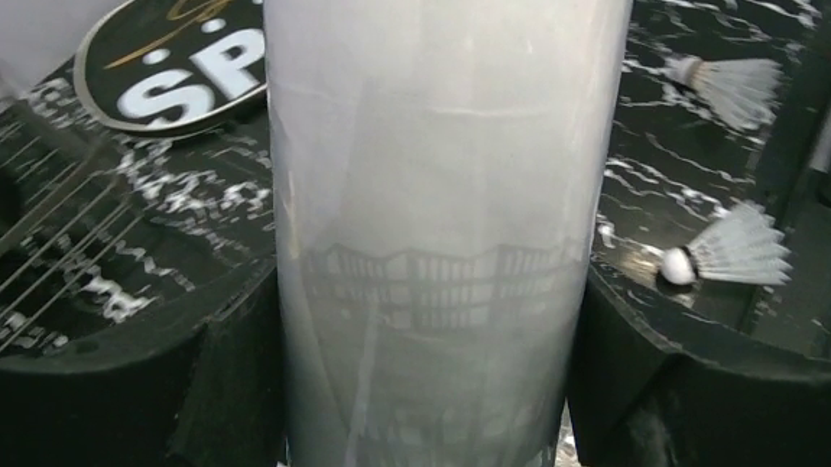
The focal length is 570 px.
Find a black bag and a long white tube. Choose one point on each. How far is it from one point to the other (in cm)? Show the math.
Black bag: pixel (174, 70), depth ≈ 60.1 cm
Long white tube: pixel (448, 171), depth ≈ 8.2 cm
Offset across the image ≈ 30.4 cm
Depth offset = 60.1 - 8.2 = 51.9 cm
Total distance = √(offset across the image² + depth offset²) = √(30.4² + 51.9²) = 60.1 cm
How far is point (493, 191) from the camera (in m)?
0.085
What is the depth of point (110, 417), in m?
0.053
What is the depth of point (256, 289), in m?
0.100
